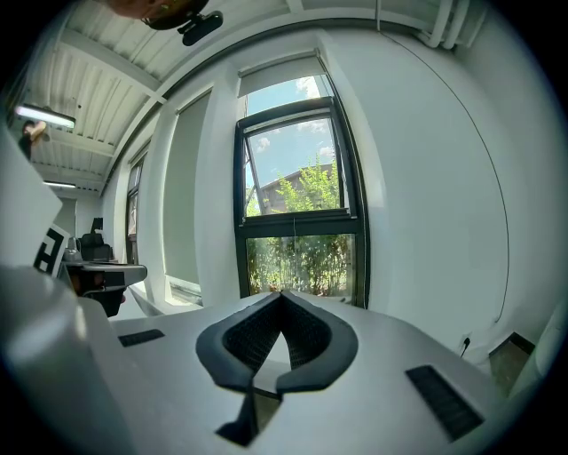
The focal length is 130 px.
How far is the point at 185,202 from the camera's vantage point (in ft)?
2.95

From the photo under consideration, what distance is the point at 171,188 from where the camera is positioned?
976 mm

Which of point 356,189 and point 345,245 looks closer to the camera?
point 356,189

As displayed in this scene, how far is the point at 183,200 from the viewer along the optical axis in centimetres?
90.7

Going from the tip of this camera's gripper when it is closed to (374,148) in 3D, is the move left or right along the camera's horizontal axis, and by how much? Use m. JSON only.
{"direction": "right", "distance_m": 0.353}

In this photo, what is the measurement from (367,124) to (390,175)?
0.744 ft

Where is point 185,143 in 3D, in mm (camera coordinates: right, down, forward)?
(-872, -737, 950)

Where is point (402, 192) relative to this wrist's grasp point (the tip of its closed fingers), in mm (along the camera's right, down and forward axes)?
(419, -166, 260)

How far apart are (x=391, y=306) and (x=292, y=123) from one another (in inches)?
47.35

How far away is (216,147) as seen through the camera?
66.7cm

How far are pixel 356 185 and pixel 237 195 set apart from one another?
28.02 inches

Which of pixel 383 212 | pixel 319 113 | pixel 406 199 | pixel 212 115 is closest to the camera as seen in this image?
pixel 406 199

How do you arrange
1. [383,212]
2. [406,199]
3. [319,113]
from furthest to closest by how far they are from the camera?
[319,113]
[383,212]
[406,199]

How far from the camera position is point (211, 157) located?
2.087ft

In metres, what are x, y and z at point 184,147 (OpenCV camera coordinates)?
(-0.886, -0.696, 0.954)

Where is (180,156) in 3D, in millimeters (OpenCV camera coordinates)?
(-914, -613, 961)

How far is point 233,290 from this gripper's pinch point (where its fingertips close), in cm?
77.5

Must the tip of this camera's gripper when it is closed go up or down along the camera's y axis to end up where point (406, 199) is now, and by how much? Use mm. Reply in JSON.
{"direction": "up", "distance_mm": 141}

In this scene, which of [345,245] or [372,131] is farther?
[345,245]

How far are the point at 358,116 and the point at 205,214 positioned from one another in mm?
849

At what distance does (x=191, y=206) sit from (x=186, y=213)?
0.239ft

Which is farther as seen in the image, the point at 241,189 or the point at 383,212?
the point at 241,189

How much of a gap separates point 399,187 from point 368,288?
51.0cm

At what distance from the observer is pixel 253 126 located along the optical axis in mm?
874

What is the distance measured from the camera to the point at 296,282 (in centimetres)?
86.1

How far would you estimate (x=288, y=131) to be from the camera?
2.924 ft

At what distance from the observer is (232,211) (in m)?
0.82
